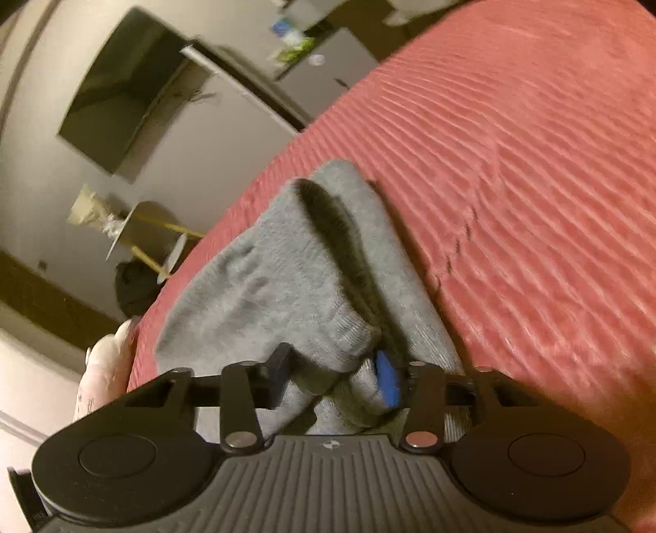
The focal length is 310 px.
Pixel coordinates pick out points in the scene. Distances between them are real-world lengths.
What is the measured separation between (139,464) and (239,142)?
199.6 centimetres

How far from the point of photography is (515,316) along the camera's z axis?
0.163 m

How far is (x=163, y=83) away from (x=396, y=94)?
1669 mm

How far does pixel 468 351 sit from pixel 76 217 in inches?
90.21

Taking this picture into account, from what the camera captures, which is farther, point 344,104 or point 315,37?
point 315,37

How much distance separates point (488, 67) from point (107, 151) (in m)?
2.125

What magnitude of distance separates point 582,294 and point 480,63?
308 millimetres

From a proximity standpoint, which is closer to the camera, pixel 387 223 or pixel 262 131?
pixel 387 223

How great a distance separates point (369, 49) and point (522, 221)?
1.440m

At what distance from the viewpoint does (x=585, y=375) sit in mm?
120

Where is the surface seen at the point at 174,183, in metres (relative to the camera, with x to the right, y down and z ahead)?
(-1.086, -0.681, 1.815)

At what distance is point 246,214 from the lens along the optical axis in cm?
52.0

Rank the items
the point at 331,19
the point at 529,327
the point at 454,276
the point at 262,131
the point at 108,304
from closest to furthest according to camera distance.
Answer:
the point at 529,327 → the point at 454,276 → the point at 331,19 → the point at 262,131 → the point at 108,304

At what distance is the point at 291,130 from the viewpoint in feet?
4.879

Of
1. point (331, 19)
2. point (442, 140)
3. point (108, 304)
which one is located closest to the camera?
point (442, 140)

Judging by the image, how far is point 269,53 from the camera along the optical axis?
1.311 m

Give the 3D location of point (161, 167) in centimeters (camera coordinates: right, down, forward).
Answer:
(-115.9, -77.8, 172.5)

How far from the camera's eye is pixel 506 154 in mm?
213

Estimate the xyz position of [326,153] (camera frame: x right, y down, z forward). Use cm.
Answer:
(-1.3, -18.8, 42.0)

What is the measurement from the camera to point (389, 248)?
206mm

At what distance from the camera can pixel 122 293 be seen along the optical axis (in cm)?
186.6

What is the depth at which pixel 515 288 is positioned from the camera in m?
0.170

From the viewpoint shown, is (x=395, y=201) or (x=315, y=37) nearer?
(x=395, y=201)
